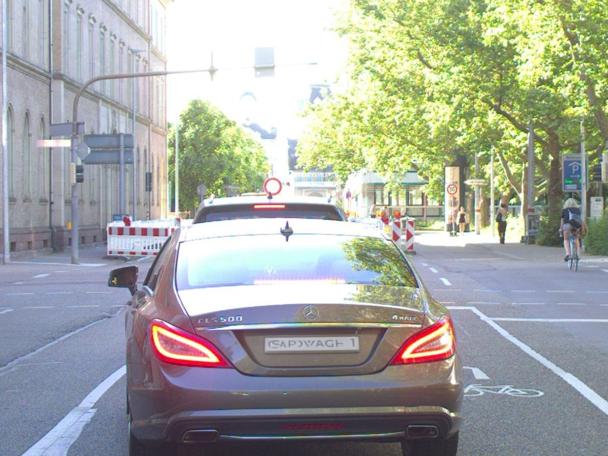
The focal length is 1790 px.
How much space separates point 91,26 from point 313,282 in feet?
182

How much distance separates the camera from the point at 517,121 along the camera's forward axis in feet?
245

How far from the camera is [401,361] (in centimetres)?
922

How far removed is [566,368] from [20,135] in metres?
36.5

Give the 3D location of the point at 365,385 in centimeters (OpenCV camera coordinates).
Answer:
(32, 80, 918)

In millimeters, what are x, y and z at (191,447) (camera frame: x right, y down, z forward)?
(-611, 1185, 9714)

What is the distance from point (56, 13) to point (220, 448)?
168 ft

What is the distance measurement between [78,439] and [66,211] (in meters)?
48.6

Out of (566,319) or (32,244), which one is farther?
(32,244)

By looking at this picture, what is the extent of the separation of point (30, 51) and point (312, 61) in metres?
8.74

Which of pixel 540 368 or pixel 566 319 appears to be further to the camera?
pixel 566 319

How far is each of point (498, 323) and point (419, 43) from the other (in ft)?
188

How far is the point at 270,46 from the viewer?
5150cm

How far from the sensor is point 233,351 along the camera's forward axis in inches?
362

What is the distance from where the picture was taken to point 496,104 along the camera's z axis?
77.4 meters

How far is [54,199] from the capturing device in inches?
2269

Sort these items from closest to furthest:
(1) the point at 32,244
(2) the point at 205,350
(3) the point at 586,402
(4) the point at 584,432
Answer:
(2) the point at 205,350, (4) the point at 584,432, (3) the point at 586,402, (1) the point at 32,244

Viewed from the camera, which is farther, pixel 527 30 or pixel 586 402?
pixel 527 30

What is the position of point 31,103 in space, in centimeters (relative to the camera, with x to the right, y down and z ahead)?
(-813, -371, 5347)

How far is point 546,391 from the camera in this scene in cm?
1481

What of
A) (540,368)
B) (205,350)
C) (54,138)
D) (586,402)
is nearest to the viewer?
(205,350)

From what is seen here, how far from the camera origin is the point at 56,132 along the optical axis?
190 ft

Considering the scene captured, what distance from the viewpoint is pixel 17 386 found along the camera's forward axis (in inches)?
617
